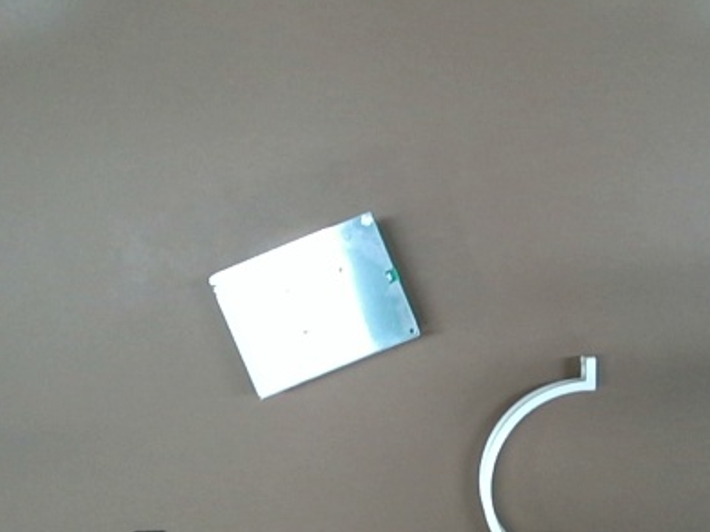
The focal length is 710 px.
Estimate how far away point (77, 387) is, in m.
0.57
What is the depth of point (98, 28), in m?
0.55
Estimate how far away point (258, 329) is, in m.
0.52
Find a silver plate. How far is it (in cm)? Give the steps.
Position in the image: (318, 304)
Edge pixels: (235, 337), (397, 272)
Size in the image = √((397 − 235)² + (337 − 272)²) = 175 px
True size ≈ 12.9 cm
Depth = focal length × true size ÷ size in the image = 710 × 12.9 ÷ 175 = 52.3 cm
